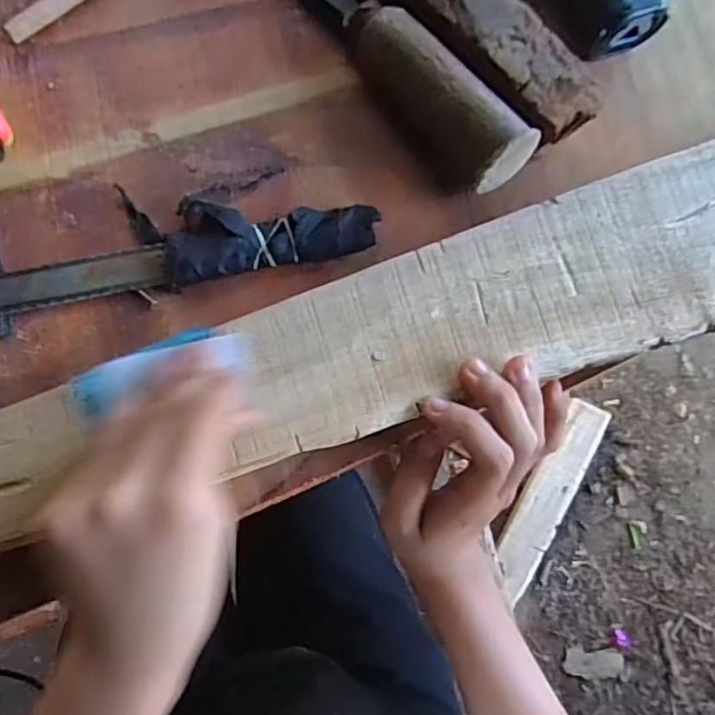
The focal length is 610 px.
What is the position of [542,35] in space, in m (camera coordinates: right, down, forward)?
(0.087, -0.154, 0.342)

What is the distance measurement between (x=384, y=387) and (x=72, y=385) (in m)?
0.139

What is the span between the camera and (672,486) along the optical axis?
4.200 feet

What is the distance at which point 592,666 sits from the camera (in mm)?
1149

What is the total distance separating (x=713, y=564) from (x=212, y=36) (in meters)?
1.297

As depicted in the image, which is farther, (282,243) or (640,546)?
(640,546)

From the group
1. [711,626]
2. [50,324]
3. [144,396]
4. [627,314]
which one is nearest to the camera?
[144,396]

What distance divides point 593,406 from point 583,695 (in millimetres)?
550

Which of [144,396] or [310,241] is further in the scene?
[310,241]

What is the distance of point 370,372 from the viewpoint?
11.25 inches

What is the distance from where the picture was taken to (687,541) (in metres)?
1.243

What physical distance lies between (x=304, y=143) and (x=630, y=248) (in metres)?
0.172

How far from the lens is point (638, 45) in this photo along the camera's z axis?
1.309 feet

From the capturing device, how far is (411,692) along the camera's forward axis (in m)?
0.438

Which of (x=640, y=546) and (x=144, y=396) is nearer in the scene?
(x=144, y=396)

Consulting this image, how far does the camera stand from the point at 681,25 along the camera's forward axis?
1.337ft

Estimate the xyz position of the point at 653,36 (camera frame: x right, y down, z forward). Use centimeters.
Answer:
(16.3, -17.7, 40.3)

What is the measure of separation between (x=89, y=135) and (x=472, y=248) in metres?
0.202

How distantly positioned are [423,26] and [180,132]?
13.2 cm

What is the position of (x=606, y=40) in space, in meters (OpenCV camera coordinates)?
(0.128, -0.164, 0.373)

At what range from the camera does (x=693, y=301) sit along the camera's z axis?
326mm

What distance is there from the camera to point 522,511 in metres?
1.188

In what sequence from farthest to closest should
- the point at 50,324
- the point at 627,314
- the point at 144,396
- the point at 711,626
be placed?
1. the point at 711,626
2. the point at 627,314
3. the point at 50,324
4. the point at 144,396
